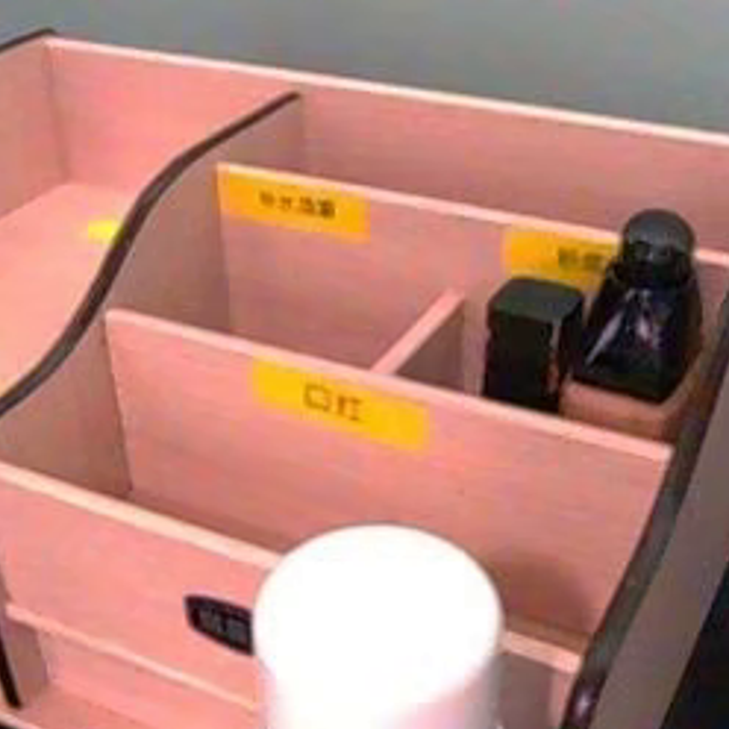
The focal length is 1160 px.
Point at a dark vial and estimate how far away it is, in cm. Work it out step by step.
Pixel: (642, 336)
Opposite edges: (623, 391), (681, 219)
Apparent span = √((681 − 623)² + (391 − 219)²) = 182 px
True span ≈ 4.1 cm
Distance = focal length × true span ÷ apparent span = 1160 × 4.1 ÷ 182 = 26.1 cm
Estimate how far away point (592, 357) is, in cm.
27.6
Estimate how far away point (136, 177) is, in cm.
43.2
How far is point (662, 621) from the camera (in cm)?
27.4
